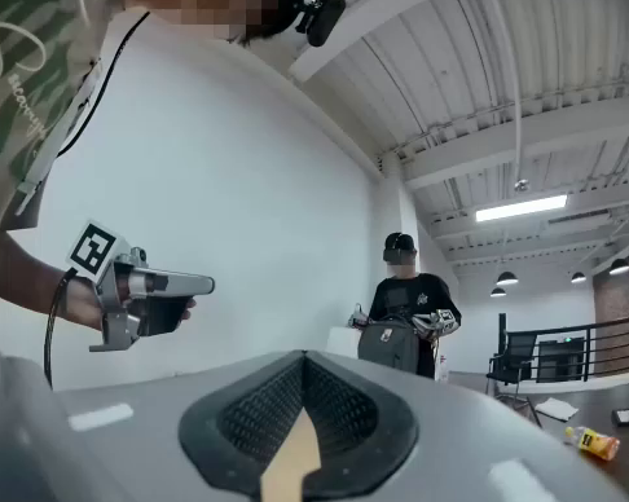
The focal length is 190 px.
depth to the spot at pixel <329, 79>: 138.6 cm
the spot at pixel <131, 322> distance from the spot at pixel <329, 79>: 201.4 cm
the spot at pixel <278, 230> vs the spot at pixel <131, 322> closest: the spot at pixel <131, 322>
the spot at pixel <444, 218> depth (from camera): 321.4 cm
